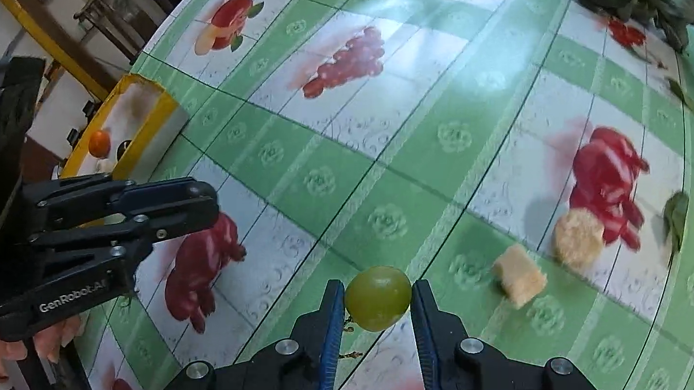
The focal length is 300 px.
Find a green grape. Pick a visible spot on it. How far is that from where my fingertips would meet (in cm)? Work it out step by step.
Where the fingertips would meet: at (374, 296), depth ≈ 12.9 cm
Green grape: at (378, 298), depth ≈ 11.2 cm
Ahead = object depth - fingertip depth = 11.2 - 12.9 = -1.7 cm
Right of the fingertips ≈ 0.1 cm
Down from the fingertips ≈ -0.4 cm
Total distance = √(ahead² + right² + down²) = √((-1.7)² + 0.1² + (-0.4)²) = 1.7 cm
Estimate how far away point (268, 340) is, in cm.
16.0
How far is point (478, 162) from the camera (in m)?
0.169
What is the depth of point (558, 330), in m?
0.127
